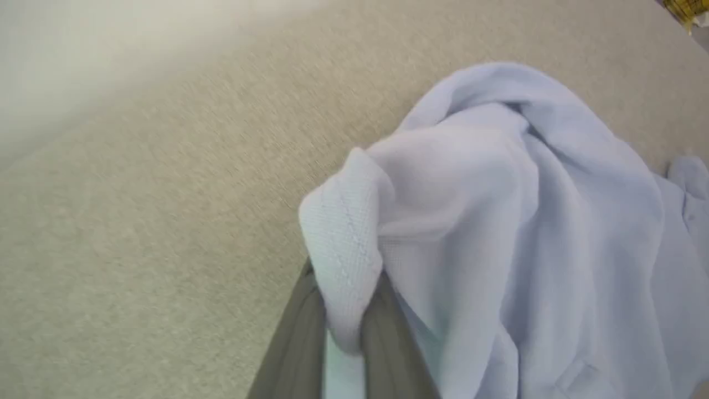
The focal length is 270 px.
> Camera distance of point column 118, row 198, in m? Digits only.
0.166
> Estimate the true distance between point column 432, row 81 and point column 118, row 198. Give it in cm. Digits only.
23.7
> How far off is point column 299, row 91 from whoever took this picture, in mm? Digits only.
206
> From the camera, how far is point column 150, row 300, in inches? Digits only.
5.8
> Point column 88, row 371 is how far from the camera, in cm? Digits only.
13.3
